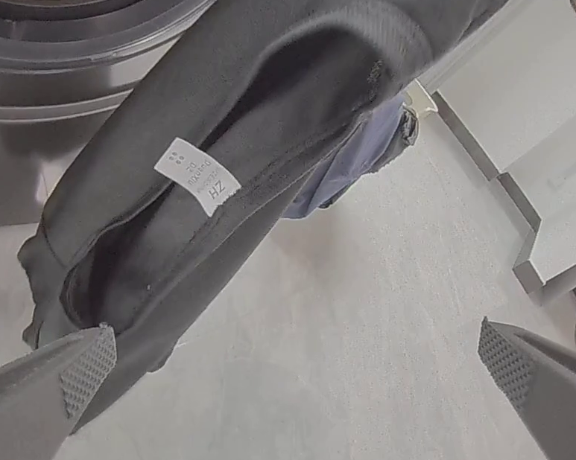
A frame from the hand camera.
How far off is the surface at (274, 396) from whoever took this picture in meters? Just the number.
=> 0.62
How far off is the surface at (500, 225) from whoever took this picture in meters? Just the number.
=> 1.91
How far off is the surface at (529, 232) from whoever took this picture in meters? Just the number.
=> 2.19
